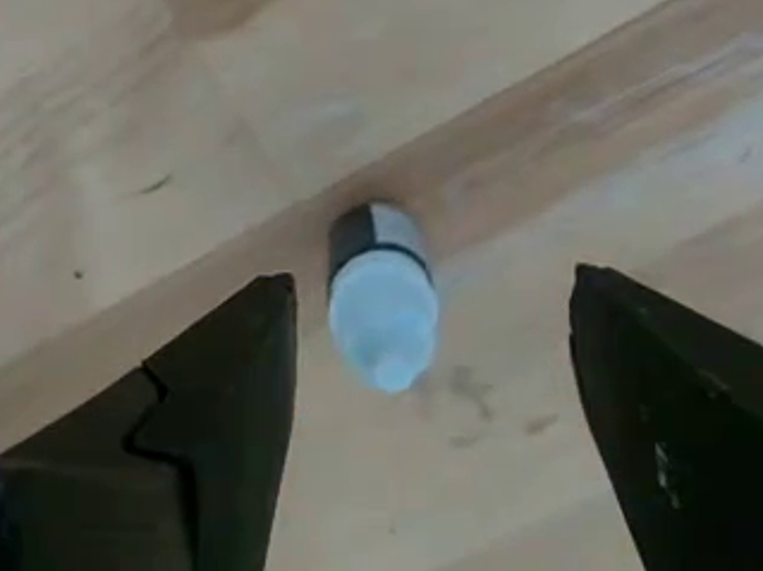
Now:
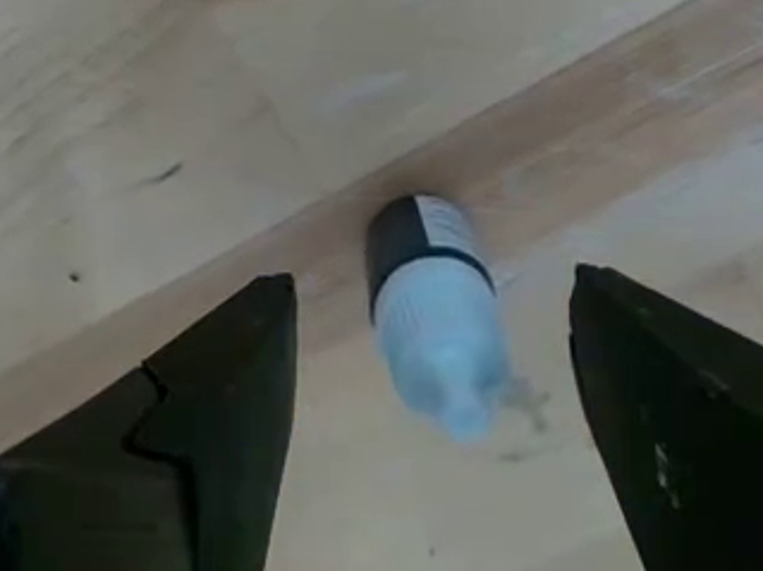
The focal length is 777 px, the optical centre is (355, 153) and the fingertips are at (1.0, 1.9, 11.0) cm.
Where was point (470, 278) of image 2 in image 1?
[413, 272]
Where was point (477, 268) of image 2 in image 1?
[418, 263]
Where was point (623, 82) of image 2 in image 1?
[545, 108]
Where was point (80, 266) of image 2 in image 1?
[82, 265]
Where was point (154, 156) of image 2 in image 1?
[146, 169]
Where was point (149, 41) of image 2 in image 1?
[144, 73]
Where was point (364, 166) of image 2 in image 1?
[328, 178]
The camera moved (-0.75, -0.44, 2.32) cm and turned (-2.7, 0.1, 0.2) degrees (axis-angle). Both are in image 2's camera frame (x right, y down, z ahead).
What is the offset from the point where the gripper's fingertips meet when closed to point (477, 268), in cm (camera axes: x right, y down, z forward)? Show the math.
In image 1: (418, 263)
Lens distortion: small
With the camera's turn undone = (418, 263) rotated by (2.7, -0.1, -0.2) degrees = (417, 226)
Disparity in x = 417 - 477 = -60 px
Pixels from centre = 417 - 355 = 62 px
Depth = (focal length × move right - pixels from centre × move ahead) / disparity = (777 × (-0.75) - 62 × 2.32) / (-60) = (-582.75 - 143.84) / (-60) = -726.59 / (-60) = 12.1 cm
Right of the camera = (x - centre x) × depth / focal length = (477 - 355) × 12.1 / 777 = 1.9 cm
Down from the camera = (y - centre y) × depth / focal length = (268 - 153) × 12.1 / 777 = 1.8 cm
Offset = (right, down, depth) - fingertips = (1.9, 1.8, 12.1) - (1.0, 1.9, 11.0) = (0.9, -0.1, 1.1) cm
Between the fingers? maybe
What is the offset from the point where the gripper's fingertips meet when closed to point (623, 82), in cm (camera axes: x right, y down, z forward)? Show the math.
In image 1: (545, 108)
Lens distortion: small
With the camera's turn undone = (545, 108) rotated by (2.7, -0.1, -0.2) degrees = (544, 70)
Disparity in x = 544 - 623 = -79 px
Pixels from centre = 544 - 355 = 189 px
Depth = (focal length × move right - pixels from centre × move ahead) / disparity = (777 × (-0.75) - 189 × 2.32) / (-79) = (-582.75 - 438.48) / (-79) = -1021.23 / (-79) = 12.9 cm
Right of the camera = (x - centre x) × depth / focal length = (623 - 355) × 12.9 / 777 = 4.4 cm
Down from the camera = (y - centre y) × depth / focal length = (82 - 153) × 12.9 / 777 = -1.2 cm
Offset = (right, down, depth) - fingertips = (4.4, -1.2, 12.9) - (1.0, 1.9, 11.0) = (3.4, -3.1, 1.9) cm
Between the fingers? no
